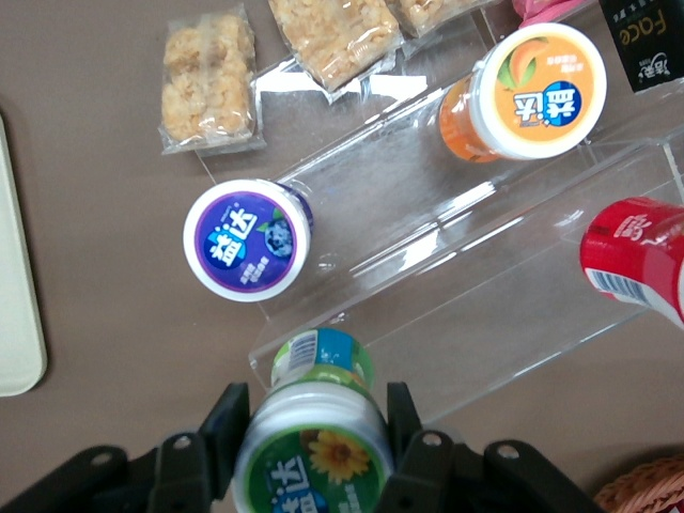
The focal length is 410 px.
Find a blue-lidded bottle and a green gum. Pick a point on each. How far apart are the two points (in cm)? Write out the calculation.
Blue-lidded bottle: pixel (249, 238), depth ~ 18.1 cm
Green gum: pixel (311, 454), depth ~ 12.9 cm
Offset in the image plane ~ 7.7 cm
Depth offset = 18.1 - 12.9 = 5.2 cm
Total distance = sqrt(offset in the image plane**2 + depth offset**2) = sqrt(7.7**2 + 5.2**2) = 9.3 cm
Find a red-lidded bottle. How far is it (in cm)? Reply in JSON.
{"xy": [637, 261], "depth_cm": 16.3}
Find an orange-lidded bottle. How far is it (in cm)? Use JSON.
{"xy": [531, 93], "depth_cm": 17.2}
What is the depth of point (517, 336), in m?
0.214
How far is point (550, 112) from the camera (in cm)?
17.4
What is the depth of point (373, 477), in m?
0.130
